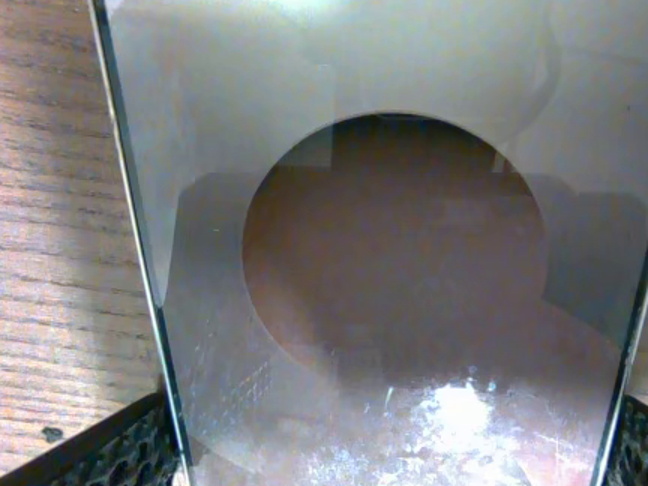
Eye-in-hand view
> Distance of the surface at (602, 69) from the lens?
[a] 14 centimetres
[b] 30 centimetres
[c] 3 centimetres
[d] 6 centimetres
[d]
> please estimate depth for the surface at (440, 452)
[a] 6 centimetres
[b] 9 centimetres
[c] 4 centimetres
[b]
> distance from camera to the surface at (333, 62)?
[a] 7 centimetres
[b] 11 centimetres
[a]
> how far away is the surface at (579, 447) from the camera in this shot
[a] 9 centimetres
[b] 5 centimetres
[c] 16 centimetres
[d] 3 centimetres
[a]
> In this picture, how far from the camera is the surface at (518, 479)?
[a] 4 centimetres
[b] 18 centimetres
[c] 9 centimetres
[c]
